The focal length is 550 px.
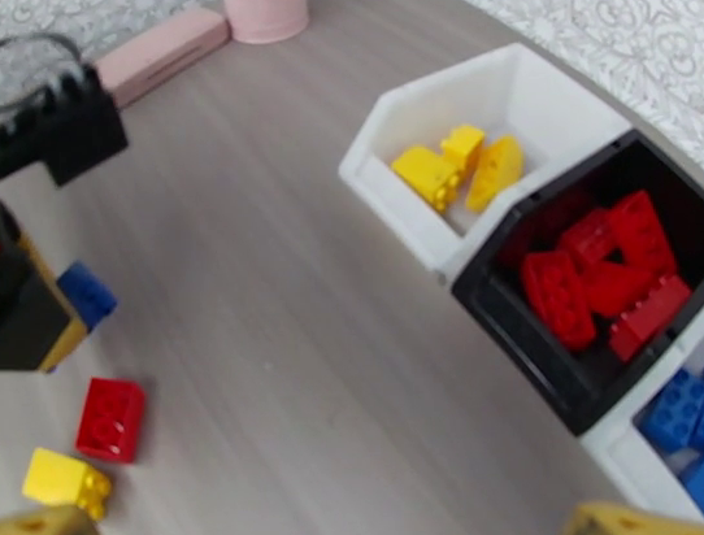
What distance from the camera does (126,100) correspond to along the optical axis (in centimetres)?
48.3

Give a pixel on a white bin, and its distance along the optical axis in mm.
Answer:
[381,156], 385 mm

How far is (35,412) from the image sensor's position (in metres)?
0.31

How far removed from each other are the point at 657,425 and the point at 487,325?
4.99 inches

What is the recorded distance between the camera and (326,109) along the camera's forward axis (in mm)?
471

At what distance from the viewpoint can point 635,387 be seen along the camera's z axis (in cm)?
25.1

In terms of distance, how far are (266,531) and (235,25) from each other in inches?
19.11

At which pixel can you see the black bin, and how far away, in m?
(525, 331), 0.297 m

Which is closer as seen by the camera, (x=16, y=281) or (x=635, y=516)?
(x=635, y=516)

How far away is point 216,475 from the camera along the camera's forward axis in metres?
0.29

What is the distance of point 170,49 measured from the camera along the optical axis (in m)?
0.49

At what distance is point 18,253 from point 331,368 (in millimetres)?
196

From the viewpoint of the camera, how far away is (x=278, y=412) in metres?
0.32

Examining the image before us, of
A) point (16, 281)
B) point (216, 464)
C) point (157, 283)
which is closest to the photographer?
point (16, 281)

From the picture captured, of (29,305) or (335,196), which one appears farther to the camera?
(335,196)

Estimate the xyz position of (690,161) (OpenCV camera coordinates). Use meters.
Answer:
(0.326, -0.103, 0.436)

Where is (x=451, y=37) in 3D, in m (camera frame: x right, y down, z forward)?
(0.109, -0.250, 0.545)

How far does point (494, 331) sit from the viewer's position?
1.015ft

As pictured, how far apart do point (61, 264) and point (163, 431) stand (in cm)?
16.8
